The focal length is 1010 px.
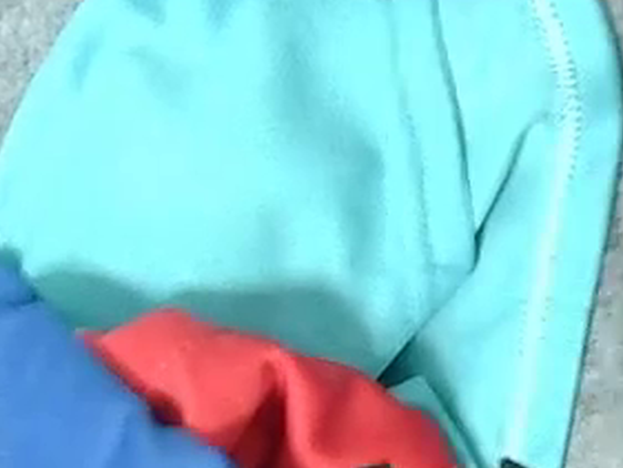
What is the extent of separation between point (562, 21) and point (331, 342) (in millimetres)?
89

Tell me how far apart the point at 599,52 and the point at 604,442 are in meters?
0.088

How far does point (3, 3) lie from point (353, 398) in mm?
147

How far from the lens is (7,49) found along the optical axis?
0.284m

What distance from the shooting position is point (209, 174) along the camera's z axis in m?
0.243

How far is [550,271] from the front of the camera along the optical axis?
0.220 meters

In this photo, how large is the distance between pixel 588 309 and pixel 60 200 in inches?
5.10

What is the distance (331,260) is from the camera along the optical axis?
23.5 cm

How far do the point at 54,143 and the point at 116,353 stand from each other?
0.060 metres

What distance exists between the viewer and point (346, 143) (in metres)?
0.234

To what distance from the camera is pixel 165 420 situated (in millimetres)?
217

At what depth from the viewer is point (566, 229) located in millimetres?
218

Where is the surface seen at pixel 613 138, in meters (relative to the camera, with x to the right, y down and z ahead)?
(0.065, -0.021, 0.215)

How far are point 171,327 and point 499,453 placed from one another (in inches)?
3.09

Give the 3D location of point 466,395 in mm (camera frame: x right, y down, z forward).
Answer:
(35, 37, 228)

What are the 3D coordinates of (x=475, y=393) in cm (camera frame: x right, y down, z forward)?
(3.7, 3.7, 22.7)

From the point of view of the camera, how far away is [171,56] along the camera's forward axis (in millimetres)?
245

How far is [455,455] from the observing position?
225 mm
